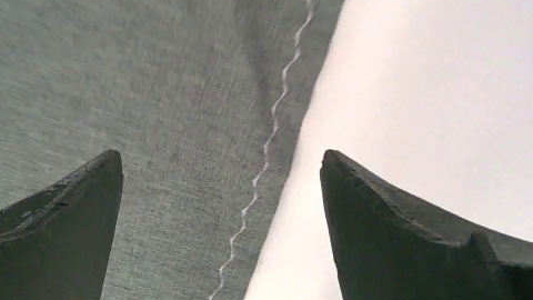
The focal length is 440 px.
Input: Which direction and how far sideways to align the fingertips with the dark grey cloth seen at (x=78, y=0) in m? No need to be exact.
Output: left by 0.08 metres
Input: How far into the scene is the dark grey cloth seen at (x=78, y=0), counting from the camera in m? No need to be exact.
Output: 0.25 metres
